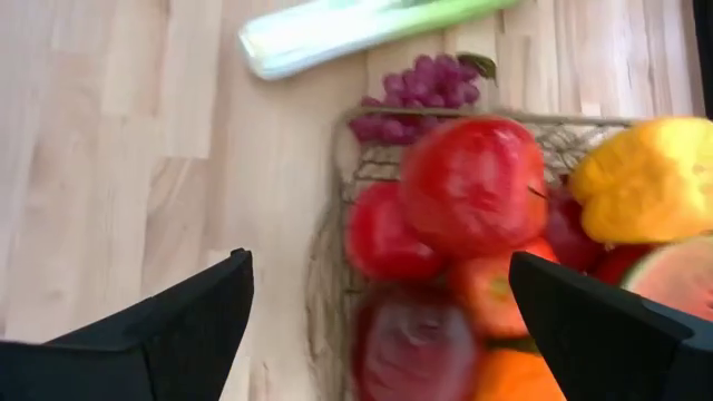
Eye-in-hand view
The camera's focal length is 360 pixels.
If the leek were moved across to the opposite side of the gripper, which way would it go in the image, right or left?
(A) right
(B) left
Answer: (A)
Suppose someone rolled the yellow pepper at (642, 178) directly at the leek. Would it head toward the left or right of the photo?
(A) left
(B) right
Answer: (A)
